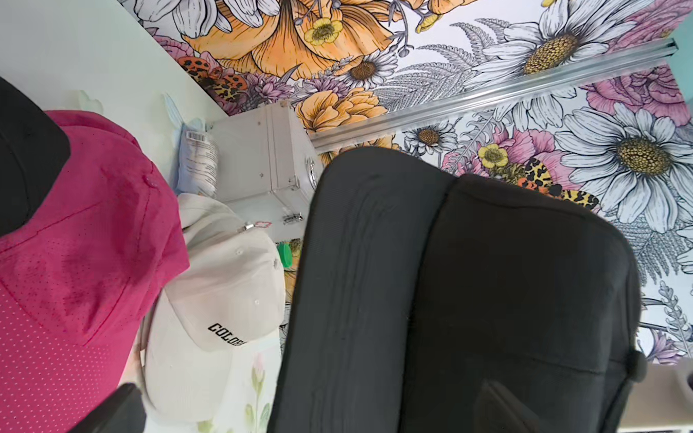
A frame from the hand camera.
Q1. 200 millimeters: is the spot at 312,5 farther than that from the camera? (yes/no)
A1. Yes

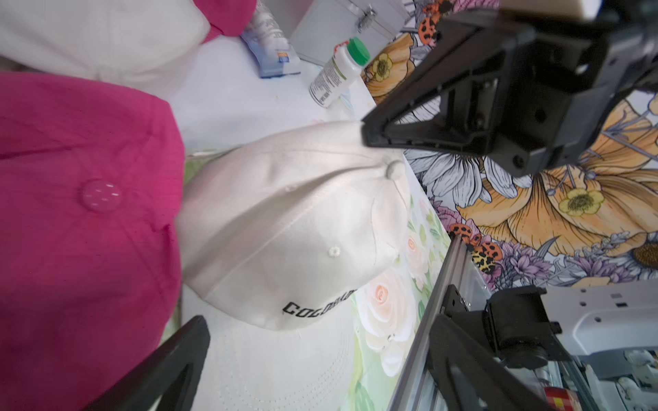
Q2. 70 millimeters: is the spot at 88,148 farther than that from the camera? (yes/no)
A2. Yes

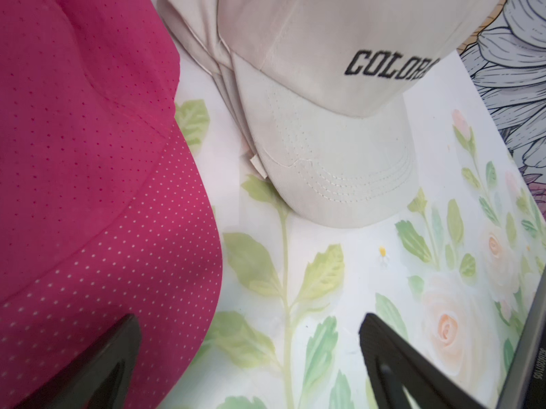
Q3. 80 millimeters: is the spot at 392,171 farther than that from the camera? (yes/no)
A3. Yes

